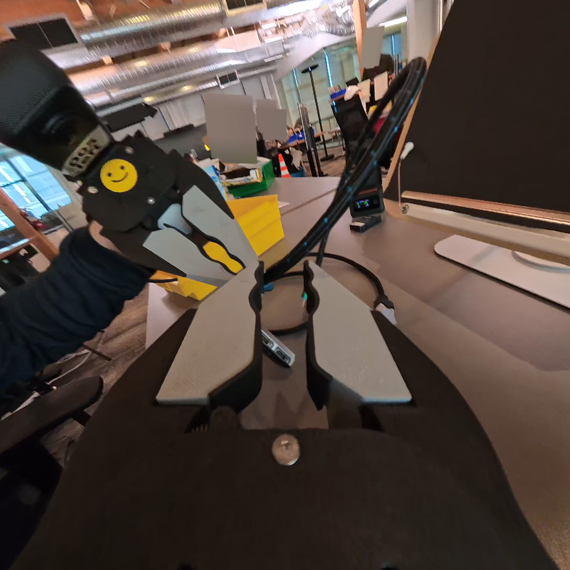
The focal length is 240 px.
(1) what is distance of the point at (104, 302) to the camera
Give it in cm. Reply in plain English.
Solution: Seen from the camera, the point at (104, 302) lies at a depth of 29.1 cm.
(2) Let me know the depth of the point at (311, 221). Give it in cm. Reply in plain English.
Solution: The point at (311, 221) lies at roughly 63.4 cm from the camera.
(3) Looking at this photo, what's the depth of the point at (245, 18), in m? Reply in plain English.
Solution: The camera sees the point at (245, 18) at a depth of 3.771 m.
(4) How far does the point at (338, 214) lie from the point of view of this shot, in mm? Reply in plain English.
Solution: The z-distance from the camera to the point at (338, 214) is 106 mm.
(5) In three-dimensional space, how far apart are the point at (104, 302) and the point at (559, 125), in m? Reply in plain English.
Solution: The Euclidean distance from the point at (104, 302) to the point at (559, 125) measures 0.468 m.
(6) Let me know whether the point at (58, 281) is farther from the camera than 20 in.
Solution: nope
